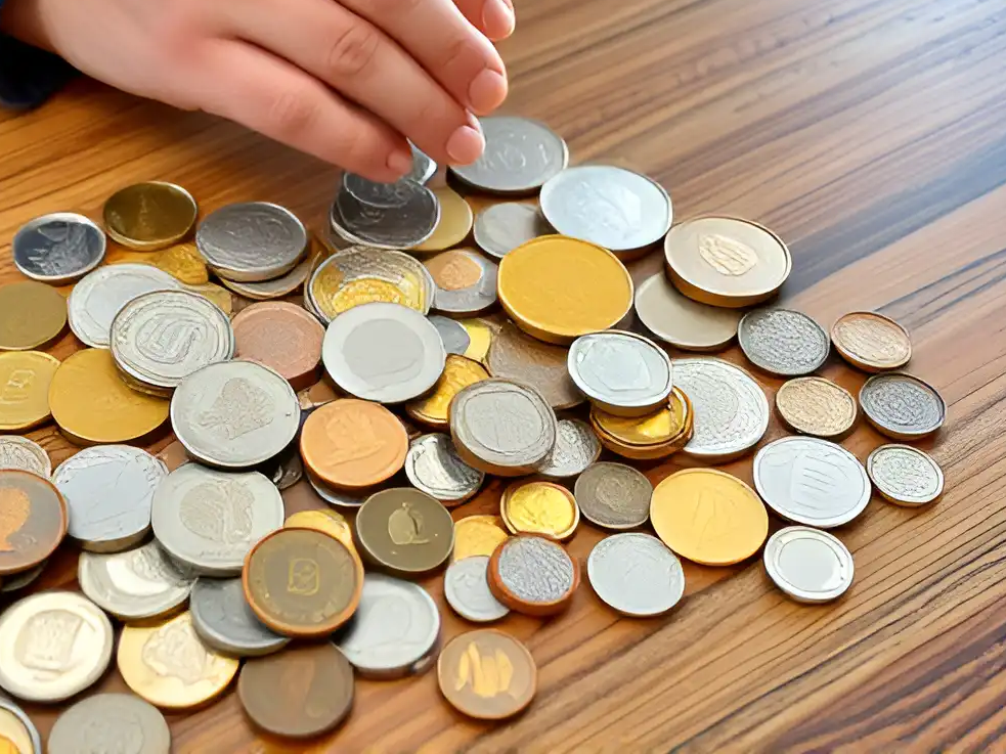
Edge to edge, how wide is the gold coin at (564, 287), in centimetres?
2.9 centimetres
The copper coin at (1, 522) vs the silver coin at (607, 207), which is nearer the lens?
The copper coin
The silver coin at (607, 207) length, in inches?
1.2 inches
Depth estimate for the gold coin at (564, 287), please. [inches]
12.2 inches
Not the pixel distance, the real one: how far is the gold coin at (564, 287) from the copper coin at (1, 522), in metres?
0.126 metres
